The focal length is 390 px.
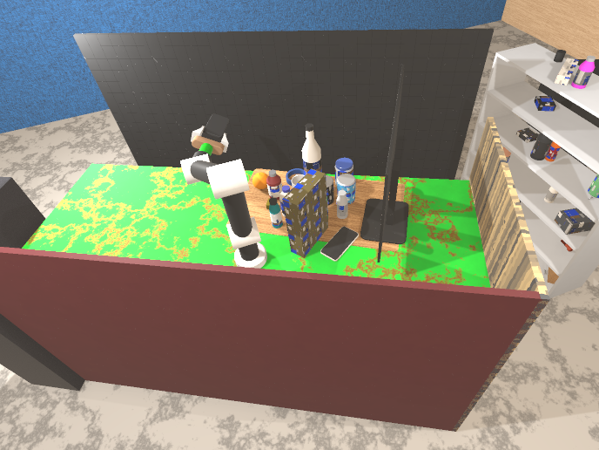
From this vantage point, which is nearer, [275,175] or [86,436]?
[275,175]

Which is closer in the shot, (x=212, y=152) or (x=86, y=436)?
(x=212, y=152)

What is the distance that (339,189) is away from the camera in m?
1.530

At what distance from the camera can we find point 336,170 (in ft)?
5.206

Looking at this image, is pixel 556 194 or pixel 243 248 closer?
pixel 243 248

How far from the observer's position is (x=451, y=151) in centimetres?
187.8

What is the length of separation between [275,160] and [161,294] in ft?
3.657

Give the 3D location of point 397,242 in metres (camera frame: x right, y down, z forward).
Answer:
(0.359, 0.065, 1.416)

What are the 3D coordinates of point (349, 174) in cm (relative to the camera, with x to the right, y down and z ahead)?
(20.0, -20.0, 153.7)

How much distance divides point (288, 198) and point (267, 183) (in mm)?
365

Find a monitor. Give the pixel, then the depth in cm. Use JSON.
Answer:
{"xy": [374, 205], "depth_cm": 155.1}

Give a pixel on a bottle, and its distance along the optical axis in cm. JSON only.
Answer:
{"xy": [311, 152], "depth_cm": 151.2}

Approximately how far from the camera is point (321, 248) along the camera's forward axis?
4.739 feet

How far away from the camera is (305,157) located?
1.537 meters

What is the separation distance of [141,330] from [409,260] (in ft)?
3.265

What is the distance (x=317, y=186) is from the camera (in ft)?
4.227

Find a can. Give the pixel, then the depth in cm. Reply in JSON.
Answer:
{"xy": [346, 186], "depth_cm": 150.1}

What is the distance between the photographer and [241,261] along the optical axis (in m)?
1.393

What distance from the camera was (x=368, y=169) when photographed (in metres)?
2.051

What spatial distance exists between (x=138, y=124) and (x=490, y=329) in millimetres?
1911
